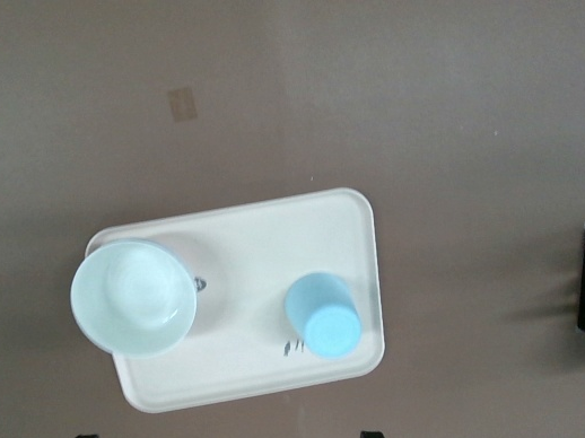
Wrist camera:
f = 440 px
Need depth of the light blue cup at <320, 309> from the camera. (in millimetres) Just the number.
411
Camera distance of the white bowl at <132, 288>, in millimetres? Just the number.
462
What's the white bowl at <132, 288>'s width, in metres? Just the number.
0.12
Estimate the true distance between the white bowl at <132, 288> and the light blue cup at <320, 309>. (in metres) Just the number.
0.20
